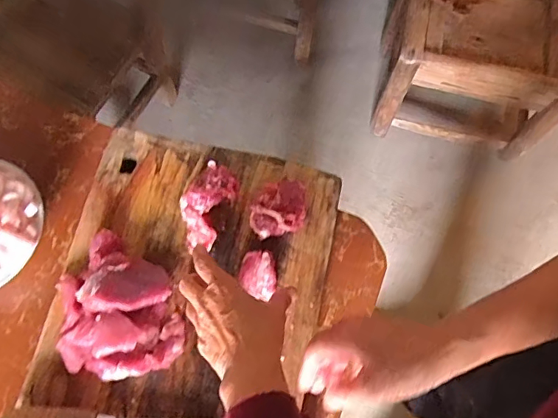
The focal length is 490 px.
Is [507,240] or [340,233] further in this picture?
[507,240]

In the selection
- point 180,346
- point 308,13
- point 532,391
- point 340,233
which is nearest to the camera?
point 532,391

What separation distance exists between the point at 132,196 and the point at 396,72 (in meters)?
0.671

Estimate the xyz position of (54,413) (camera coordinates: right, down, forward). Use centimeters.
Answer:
(-21.0, 19.1, 45.8)

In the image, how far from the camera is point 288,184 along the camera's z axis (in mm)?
529

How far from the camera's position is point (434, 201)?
4.044ft

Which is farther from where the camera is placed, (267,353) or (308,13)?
(308,13)

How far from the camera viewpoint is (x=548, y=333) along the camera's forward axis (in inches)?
13.85

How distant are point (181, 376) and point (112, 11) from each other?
33.32 inches

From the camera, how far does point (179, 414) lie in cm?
47.9

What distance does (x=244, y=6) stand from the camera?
1168 millimetres

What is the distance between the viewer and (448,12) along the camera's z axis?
3.311 feet

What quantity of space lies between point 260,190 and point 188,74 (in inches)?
32.69

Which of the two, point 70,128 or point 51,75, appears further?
point 51,75

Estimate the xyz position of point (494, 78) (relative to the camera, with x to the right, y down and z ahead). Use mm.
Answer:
(435, -263, 984)

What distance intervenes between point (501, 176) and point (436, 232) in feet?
0.764

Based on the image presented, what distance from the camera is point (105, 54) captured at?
3.426ft

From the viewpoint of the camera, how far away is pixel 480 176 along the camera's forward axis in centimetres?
124.8

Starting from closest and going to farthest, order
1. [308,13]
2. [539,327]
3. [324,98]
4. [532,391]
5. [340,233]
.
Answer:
[539,327]
[532,391]
[340,233]
[308,13]
[324,98]

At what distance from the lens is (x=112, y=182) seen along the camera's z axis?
1.824ft

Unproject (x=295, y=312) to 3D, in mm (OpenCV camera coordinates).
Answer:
(18, 109, 514)

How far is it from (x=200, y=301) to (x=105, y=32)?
2.718ft

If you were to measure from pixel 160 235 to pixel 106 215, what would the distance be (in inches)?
2.54
